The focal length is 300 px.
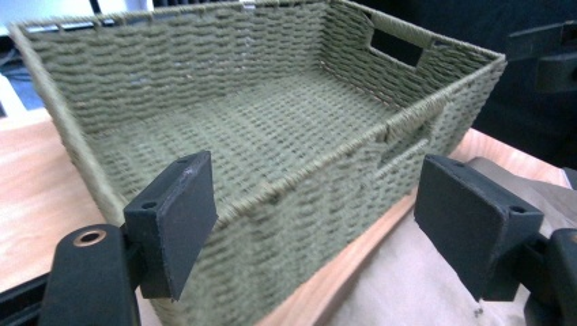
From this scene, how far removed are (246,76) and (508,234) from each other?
38.4 centimetres

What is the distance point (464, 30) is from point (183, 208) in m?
1.235

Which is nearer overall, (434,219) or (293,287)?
(434,219)

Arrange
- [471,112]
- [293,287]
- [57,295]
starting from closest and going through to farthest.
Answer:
[57,295] < [293,287] < [471,112]

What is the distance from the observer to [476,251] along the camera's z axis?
73mm

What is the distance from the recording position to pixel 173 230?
0.229 feet

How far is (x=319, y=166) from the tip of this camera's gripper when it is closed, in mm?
32

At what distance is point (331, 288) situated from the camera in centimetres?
22.2

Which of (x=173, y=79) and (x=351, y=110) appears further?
(x=351, y=110)

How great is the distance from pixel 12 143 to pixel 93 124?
8.2 centimetres

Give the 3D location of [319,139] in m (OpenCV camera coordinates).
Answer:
(0.037, -0.029, 0.357)

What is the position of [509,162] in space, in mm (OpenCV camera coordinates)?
(282, -1, 374)

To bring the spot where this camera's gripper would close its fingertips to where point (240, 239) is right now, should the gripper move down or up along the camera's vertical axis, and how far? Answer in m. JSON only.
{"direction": "down", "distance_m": 0.026}

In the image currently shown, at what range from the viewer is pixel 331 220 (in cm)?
19.4

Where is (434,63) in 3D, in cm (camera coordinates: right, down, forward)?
(18.0, -12.3, 36.1)

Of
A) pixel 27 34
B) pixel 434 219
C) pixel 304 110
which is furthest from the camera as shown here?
pixel 304 110

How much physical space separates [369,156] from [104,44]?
10.32 inches

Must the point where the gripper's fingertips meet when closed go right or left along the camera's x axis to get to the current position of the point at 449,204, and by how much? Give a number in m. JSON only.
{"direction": "right", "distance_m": 0.036}

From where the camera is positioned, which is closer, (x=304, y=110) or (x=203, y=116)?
(x=203, y=116)

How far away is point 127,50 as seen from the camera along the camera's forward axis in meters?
0.289

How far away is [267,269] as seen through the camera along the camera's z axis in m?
0.165

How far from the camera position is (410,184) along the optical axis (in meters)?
0.292

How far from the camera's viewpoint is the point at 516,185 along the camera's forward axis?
0.286 m

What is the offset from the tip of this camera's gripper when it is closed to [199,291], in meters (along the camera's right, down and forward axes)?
(-0.049, 0.049, 0.016)

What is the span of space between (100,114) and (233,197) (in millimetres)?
169

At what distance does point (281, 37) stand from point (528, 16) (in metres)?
0.913

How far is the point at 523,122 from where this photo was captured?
1.002 m
